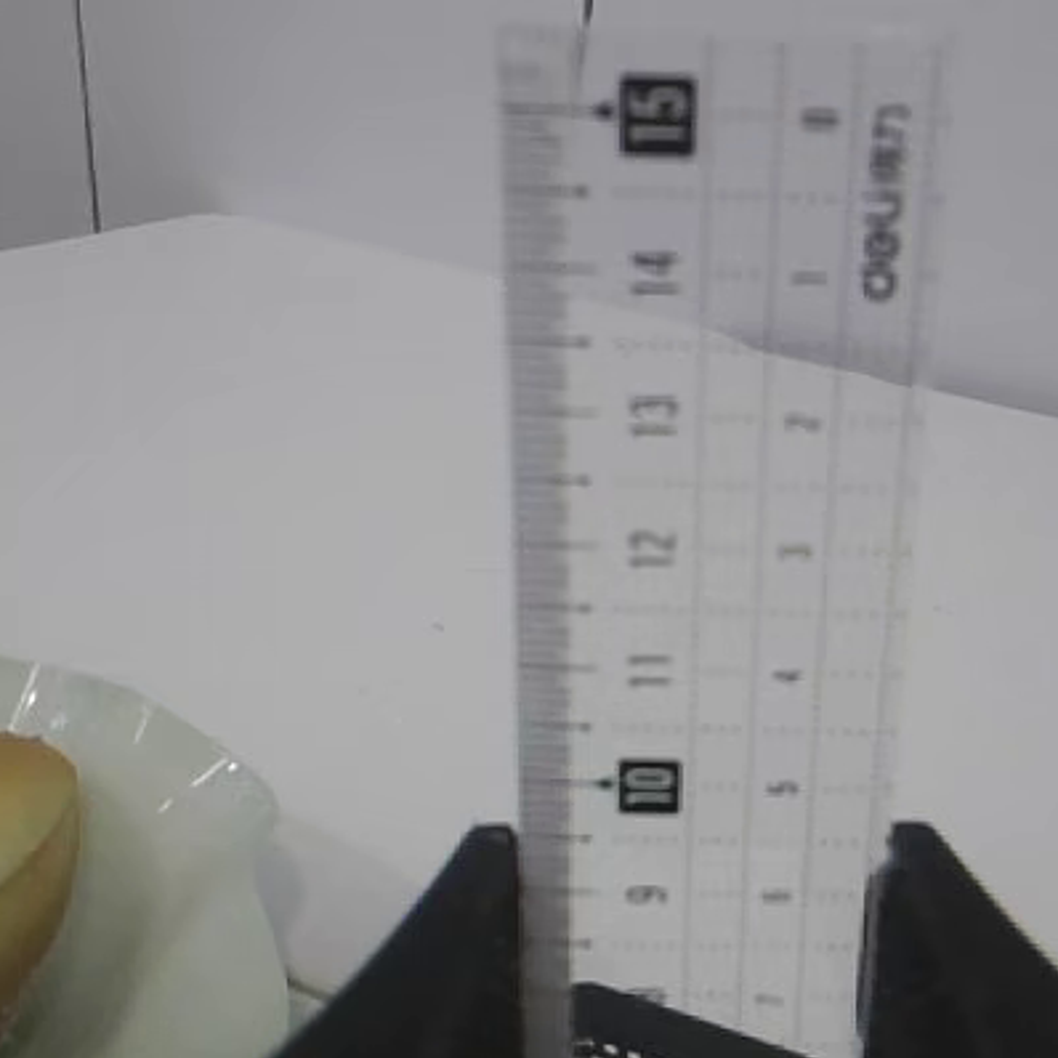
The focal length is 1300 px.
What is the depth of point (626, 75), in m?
0.088
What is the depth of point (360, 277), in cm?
86.0
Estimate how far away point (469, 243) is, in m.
0.890
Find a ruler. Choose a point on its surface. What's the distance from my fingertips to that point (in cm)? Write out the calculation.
Where the fingertips would meet: at (692, 859), depth ≈ 12.1 cm
Ruler: at (719, 200), depth ≈ 9.1 cm
Ahead = object depth - fingertip depth = 9.1 - 12.1 = -3.0 cm
Right of the fingertips ≈ 0.2 cm
Down from the fingertips ≈ -5.2 cm
Distance = sqrt(ahead^2 + right^2 + down^2) = sqrt((-3.0)^2 + 0.2^2 + (-5.2)^2) = 6.0 cm
